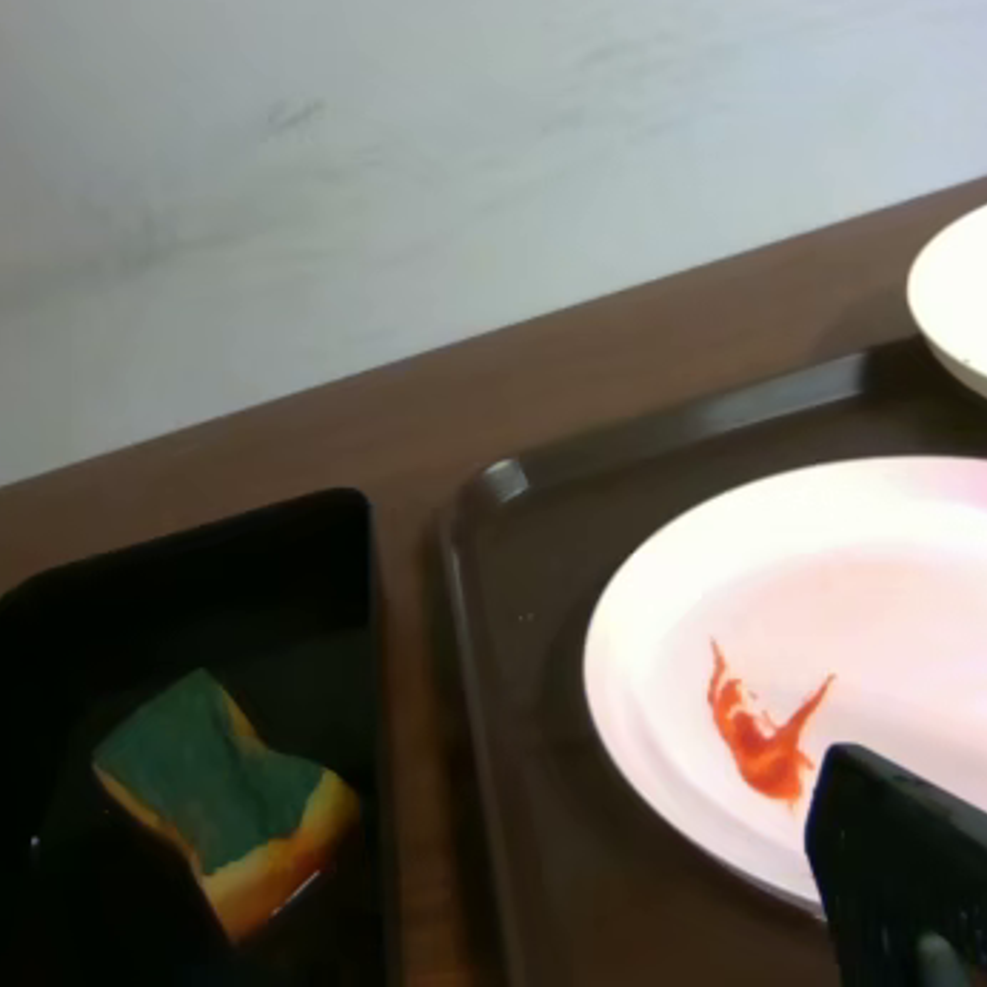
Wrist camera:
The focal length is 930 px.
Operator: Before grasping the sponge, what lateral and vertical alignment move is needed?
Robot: left 4.0cm and down 15.9cm
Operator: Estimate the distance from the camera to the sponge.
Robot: ~30.5cm
